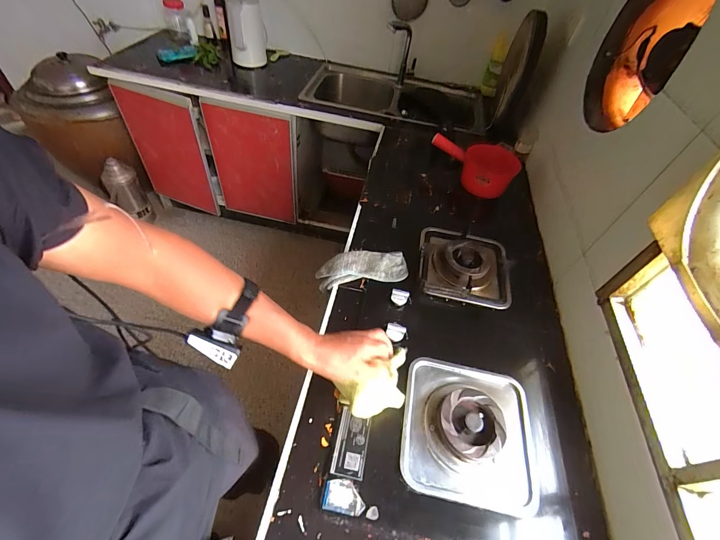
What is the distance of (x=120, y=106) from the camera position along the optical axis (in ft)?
4.791

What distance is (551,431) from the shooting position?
627mm

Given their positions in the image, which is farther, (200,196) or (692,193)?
(200,196)

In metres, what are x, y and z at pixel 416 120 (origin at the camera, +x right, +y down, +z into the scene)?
(0.223, -0.591, 1.319)

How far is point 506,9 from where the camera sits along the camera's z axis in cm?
137.0

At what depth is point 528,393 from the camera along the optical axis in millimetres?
659

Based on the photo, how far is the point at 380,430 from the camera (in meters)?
0.582

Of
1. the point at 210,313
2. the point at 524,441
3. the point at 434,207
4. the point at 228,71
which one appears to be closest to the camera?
the point at 210,313

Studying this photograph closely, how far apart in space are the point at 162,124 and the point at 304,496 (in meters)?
1.582

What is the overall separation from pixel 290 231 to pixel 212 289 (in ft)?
4.972

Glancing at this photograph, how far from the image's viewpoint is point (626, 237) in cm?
68.2

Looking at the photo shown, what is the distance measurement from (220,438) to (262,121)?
4.107 feet

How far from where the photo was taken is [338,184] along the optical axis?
5.621 ft

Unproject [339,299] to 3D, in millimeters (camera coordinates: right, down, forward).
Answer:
(-46, 67, 770)

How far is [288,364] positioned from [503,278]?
0.928 metres

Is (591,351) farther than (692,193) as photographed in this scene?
Yes

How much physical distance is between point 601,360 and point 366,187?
0.757m

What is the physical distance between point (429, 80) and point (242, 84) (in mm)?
859

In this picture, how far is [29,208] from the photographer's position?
0.231 meters

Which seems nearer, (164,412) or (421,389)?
(164,412)

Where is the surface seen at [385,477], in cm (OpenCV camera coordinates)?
(4.1, 33.7, 53.9)

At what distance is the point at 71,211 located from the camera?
261 millimetres

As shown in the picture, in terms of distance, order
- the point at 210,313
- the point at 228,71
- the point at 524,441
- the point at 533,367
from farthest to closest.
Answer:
the point at 228,71 > the point at 533,367 > the point at 524,441 > the point at 210,313
